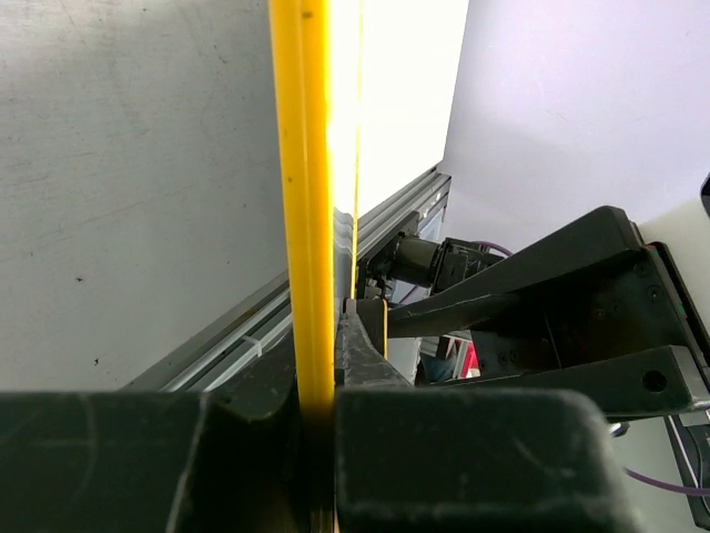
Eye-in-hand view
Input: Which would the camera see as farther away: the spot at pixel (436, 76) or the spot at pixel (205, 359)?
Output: The spot at pixel (436, 76) lies farther out.
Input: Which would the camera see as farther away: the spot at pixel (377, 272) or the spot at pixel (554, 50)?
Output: The spot at pixel (554, 50) lies farther out.
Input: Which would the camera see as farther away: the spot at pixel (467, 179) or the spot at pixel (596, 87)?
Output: The spot at pixel (467, 179) lies farther out.
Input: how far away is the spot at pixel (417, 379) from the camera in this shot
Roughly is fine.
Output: I'd estimate 198 centimetres.
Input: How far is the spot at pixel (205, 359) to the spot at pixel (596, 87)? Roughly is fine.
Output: 69 centimetres or so.
